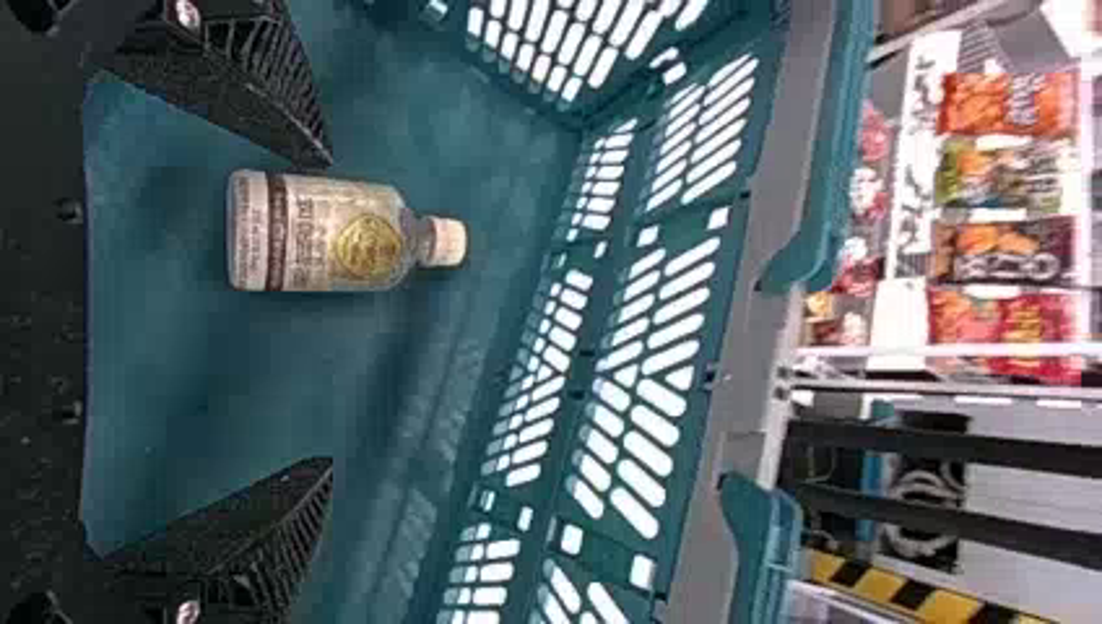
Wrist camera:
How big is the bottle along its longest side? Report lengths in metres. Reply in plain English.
That's around 0.132 meters.
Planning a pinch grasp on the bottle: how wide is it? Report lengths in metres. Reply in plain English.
0.059 meters wide.
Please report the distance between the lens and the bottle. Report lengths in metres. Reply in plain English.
It's about 0.297 meters away.
